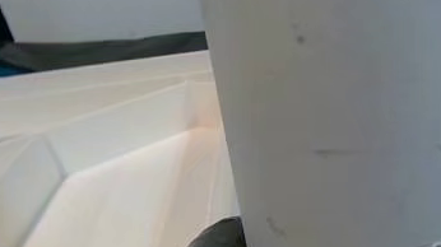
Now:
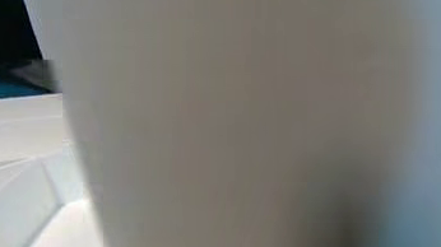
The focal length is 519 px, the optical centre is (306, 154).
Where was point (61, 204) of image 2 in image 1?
[66, 175]
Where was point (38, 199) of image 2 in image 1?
[47, 169]
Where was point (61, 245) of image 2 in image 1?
[75, 209]
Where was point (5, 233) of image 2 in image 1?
[22, 201]
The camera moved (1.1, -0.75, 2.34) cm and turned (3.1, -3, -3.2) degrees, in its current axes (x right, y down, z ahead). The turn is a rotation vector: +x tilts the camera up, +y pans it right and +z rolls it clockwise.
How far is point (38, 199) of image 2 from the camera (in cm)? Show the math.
Same point in image 1: (47, 169)
Lens distortion: small
Corrected for the turn = (47, 169) rotated by (-3.1, 3, 3.2) degrees = (78, 183)
Shift in x = 78 - 38 = 40 px
Pixels from centre = 78 - 306 = -228 px
Depth = (focal length * move right - pixels from centre * move ahead) / shift = (519 * 1.1 - (-228) * 2.34) / 40 = (570.9 - (-533.52)) / 40 = 1104.42 / 40 = 27.6 cm
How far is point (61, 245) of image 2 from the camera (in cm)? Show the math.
Same point in image 1: (75, 209)
Lens distortion: small
Corrected for the turn = (75, 209) rotated by (-3.1, 3, 3.2) degrees = (102, 224)
Shift in x = 102 - 61 = 41 px
Pixels from centre = 102 - 306 = -204 px
Depth = (focal length * move right - pixels from centre * move ahead) / shift = (519 * 1.1 - (-204) * 2.34) / 41 = (570.9 - (-477.36)) / 41 = 1048.26 / 41 = 25.6 cm
